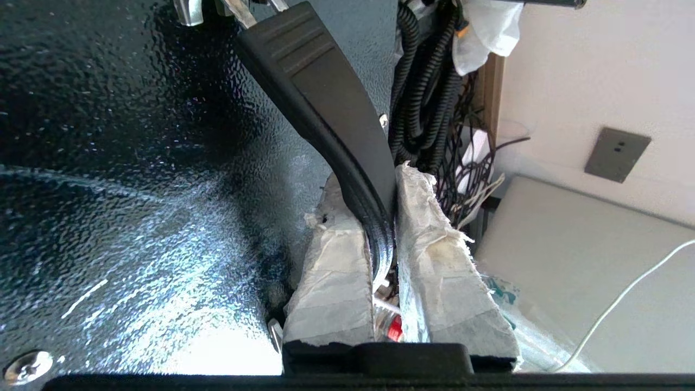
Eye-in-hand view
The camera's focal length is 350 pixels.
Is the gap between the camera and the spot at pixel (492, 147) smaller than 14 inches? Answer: No
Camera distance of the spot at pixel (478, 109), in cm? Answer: 79.3 centimetres
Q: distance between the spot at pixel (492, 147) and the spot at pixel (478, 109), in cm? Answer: 9.5 centimetres
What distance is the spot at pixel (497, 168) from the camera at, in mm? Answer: 871 millimetres
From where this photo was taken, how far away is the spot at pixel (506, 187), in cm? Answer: 85.8 centimetres
